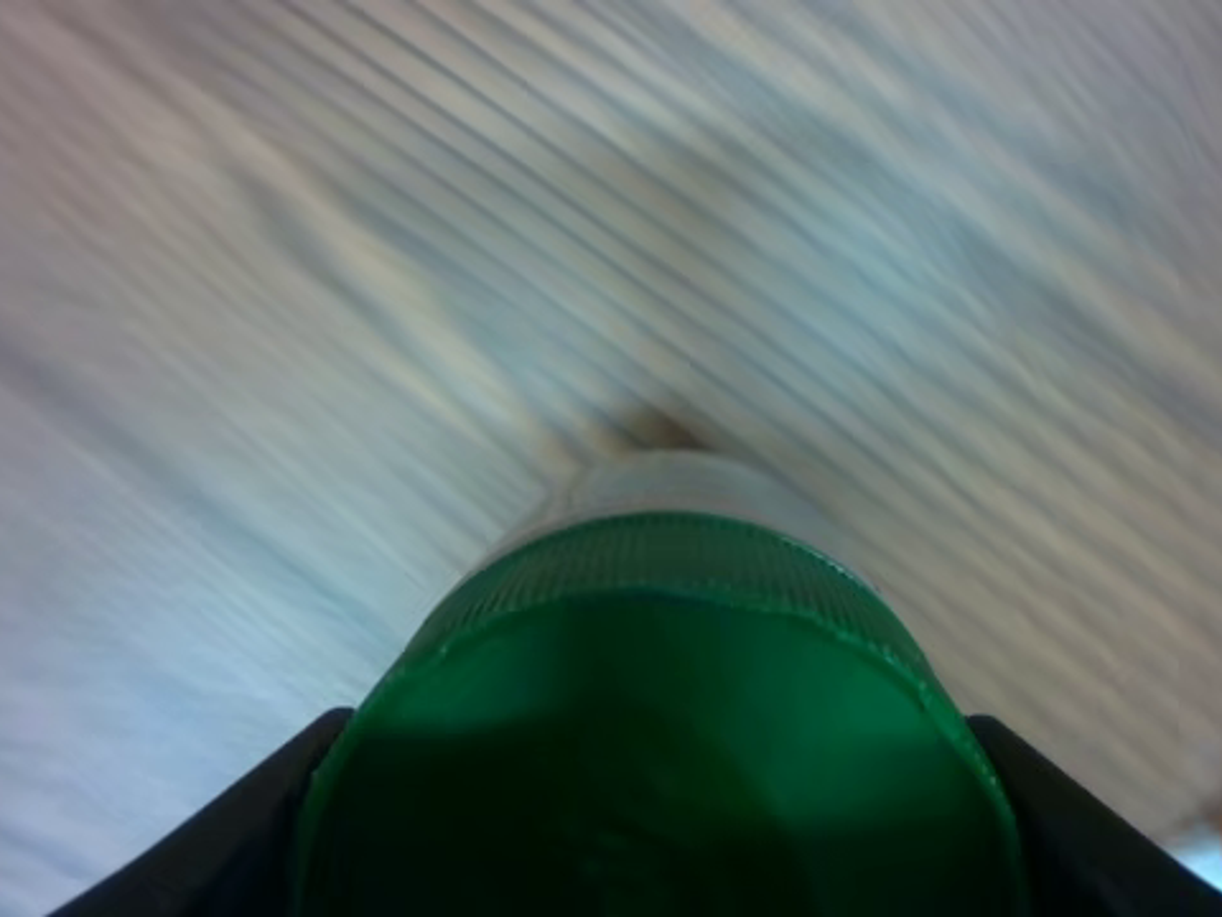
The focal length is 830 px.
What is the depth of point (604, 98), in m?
0.180
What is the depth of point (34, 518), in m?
0.197
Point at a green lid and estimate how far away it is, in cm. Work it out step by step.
Pixel: (658, 737)
Endpoints: (357, 713), (958, 713)
Apparent size = 958 - 357 = 601 px
True size ~ 5.1 cm
Depth = focal length * true size / apparent size = 830 * 5.1 / 601 = 7.0 cm
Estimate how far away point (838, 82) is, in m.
0.180
